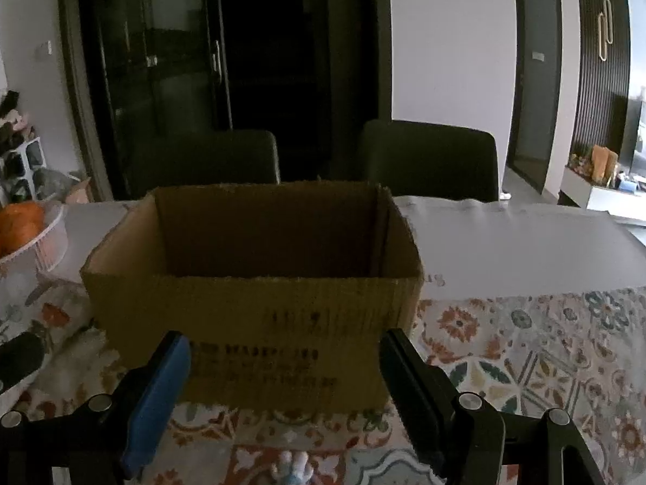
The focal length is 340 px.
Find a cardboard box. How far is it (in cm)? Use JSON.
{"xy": [285, 284], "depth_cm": 18.4}
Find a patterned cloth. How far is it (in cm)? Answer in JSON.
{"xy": [360, 456], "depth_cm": 22.6}
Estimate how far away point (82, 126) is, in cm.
143.5
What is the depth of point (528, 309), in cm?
33.5
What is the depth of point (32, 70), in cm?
126.0
